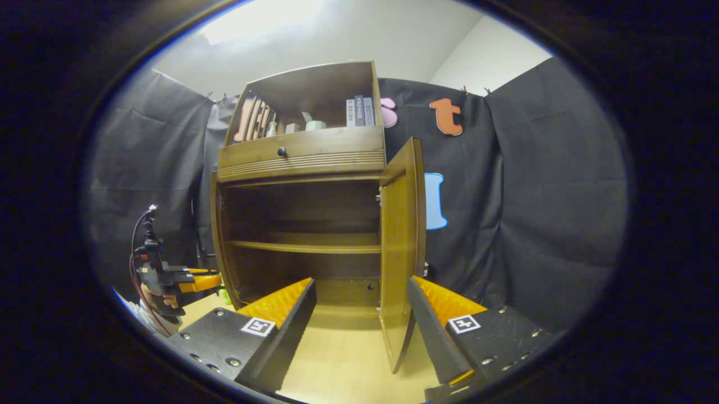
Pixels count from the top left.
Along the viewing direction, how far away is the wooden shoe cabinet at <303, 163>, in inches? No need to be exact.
19 inches

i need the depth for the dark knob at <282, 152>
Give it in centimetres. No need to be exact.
46 centimetres

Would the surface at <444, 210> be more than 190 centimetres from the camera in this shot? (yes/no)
No

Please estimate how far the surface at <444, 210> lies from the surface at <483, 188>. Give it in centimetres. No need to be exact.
27 centimetres

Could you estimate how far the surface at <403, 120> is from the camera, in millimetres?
876 millimetres

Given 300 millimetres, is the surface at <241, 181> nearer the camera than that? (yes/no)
No

